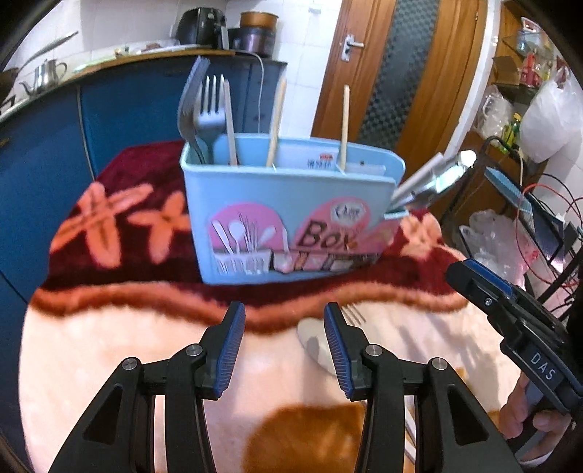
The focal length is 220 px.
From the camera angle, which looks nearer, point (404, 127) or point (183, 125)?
point (183, 125)

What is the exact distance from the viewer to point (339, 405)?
0.130 meters

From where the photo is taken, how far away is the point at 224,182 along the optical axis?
12.0 centimetres

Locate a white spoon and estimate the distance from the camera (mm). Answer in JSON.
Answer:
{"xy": [313, 345], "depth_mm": 157}

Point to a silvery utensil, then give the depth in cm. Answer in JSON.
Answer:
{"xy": [433, 177], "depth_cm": 16.7}

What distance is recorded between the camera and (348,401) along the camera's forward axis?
0.436 feet

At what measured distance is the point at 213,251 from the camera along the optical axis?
0.522 ft

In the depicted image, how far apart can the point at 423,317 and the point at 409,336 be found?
1.28 inches

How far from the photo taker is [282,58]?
105.4 centimetres

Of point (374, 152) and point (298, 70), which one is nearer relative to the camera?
point (374, 152)

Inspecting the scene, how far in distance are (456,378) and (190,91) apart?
0.654 feet

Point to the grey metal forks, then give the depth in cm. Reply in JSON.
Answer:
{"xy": [209, 108], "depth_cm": 13.7}

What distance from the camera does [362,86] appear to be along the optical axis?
98.6cm

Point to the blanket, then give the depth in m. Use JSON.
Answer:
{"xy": [109, 364], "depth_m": 0.113}

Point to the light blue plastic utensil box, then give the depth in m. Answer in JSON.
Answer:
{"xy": [291, 203], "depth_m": 0.139}

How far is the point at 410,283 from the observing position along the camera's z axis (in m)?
0.220

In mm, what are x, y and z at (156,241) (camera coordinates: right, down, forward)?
(-132, -8, 202)

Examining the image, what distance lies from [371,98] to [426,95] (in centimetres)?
35.0

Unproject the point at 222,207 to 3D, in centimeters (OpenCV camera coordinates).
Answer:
(-3.9, -2.5, 13.2)

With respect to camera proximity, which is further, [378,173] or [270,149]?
[378,173]

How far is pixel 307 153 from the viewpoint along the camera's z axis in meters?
0.181

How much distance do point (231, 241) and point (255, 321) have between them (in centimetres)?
6.4
